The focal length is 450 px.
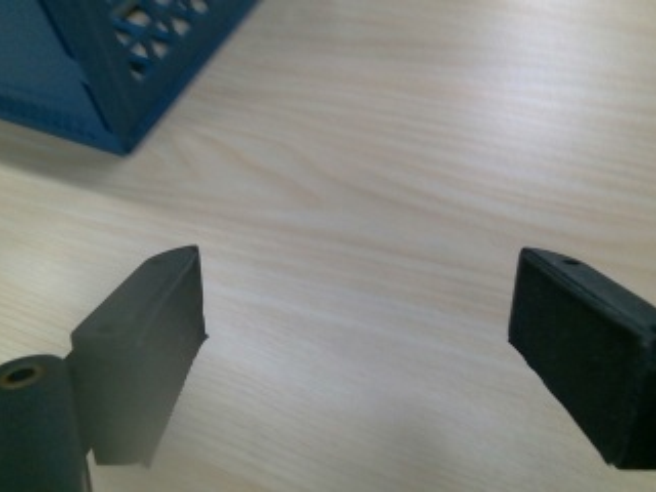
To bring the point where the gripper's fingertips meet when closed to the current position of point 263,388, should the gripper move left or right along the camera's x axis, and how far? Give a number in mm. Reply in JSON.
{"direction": "left", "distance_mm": 27}

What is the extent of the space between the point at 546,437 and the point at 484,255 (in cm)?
6.6

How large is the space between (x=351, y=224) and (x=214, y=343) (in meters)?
0.070

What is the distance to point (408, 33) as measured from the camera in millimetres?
251

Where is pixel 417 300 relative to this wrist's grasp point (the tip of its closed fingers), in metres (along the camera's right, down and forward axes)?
(0.027, 0.012, 0.051)

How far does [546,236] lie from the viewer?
0.179m

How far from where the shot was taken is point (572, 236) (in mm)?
180

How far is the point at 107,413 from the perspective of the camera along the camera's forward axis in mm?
66

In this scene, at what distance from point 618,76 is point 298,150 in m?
0.172

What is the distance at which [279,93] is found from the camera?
0.727 feet

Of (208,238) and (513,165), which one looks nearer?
(208,238)

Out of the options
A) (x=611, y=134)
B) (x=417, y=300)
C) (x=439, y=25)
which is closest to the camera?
(x=417, y=300)

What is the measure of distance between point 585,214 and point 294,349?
0.431 ft

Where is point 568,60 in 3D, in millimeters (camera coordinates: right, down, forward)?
(128, -99, 239)

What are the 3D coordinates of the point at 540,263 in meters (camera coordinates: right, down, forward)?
(0.042, 0.003, 0.088)

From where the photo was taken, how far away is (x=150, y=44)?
0.622 ft

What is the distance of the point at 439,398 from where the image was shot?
14.5 centimetres

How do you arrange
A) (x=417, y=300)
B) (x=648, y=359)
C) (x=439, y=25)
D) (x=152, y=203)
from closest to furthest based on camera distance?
(x=648, y=359) → (x=417, y=300) → (x=152, y=203) → (x=439, y=25)

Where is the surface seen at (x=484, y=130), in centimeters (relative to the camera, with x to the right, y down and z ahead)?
(7.3, -5.4, 20.9)

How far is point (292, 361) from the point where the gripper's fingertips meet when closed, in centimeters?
5.2

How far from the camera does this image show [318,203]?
0.609ft

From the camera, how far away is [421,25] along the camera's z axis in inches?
10.03

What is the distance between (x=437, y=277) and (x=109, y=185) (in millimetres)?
142

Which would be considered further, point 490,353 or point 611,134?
point 611,134

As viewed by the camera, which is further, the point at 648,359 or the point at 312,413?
the point at 312,413

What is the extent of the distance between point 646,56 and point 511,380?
0.206 m

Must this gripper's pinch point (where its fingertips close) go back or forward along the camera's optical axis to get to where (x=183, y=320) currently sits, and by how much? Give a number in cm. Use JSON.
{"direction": "back", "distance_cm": 2.8}
